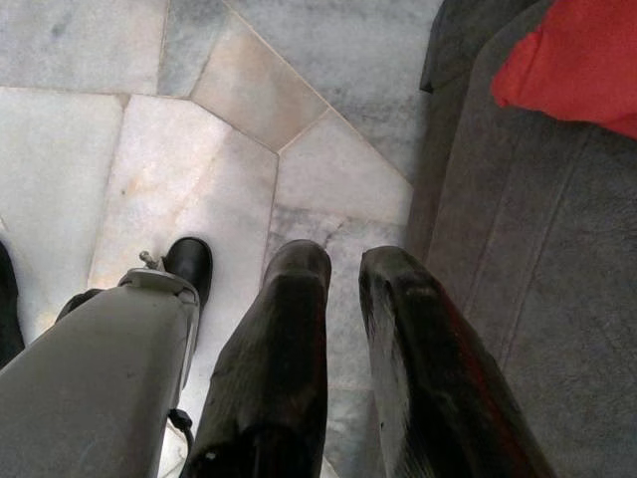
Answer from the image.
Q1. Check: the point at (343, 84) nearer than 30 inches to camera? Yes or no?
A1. yes

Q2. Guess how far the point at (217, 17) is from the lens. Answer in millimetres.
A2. 608 millimetres

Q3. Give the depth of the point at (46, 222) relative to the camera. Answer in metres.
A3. 0.586 metres

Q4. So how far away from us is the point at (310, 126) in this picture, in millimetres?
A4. 643 millimetres

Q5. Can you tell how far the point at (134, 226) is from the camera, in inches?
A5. 24.0 inches

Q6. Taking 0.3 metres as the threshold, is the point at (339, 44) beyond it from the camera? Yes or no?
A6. yes

